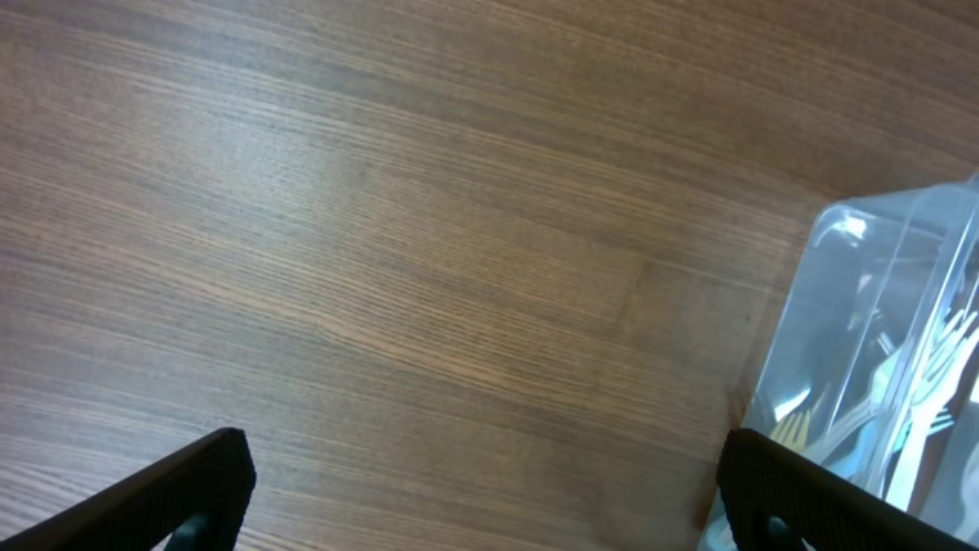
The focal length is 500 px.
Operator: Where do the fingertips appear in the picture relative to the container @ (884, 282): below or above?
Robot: below
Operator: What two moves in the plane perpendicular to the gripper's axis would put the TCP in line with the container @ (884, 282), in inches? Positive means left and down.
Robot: [-9.4, 2.4]
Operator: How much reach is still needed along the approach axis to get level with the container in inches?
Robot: 7.7
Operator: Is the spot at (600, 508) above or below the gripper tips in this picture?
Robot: below
